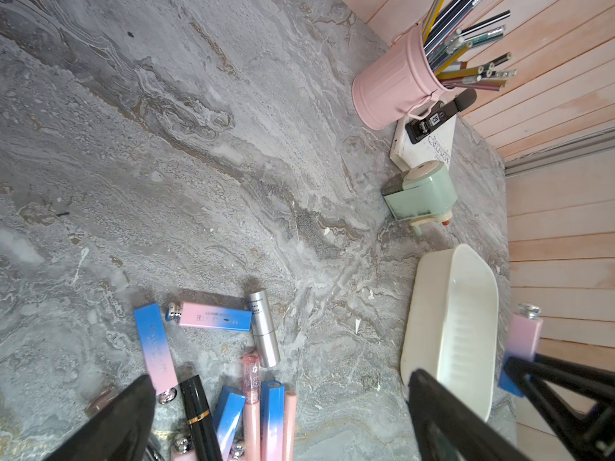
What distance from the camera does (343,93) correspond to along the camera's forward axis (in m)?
0.408

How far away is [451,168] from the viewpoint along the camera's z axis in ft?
1.923

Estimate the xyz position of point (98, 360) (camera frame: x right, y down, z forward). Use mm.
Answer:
(-168, 98, 189)

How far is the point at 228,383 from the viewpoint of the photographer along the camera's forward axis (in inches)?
9.89

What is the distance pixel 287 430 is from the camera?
0.873ft

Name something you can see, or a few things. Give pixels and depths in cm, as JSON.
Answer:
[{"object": "green sharpener", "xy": [421, 196], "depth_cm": 38.4}]

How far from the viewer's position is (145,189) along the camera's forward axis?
0.226 m

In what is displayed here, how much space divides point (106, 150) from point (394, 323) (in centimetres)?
41.9

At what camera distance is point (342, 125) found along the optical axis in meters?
0.397

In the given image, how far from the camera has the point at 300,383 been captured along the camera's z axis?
299mm

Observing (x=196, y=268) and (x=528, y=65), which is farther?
(x=528, y=65)

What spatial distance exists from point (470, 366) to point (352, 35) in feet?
1.853

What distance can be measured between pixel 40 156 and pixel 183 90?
138mm

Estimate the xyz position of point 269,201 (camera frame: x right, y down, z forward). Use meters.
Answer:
(-0.047, -0.032, 0.304)

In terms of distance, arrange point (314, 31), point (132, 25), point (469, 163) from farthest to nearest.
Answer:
point (469, 163), point (314, 31), point (132, 25)

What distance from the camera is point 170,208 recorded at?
0.237m

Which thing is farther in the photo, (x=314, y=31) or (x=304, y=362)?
(x=314, y=31)

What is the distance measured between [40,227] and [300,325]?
0.848 ft
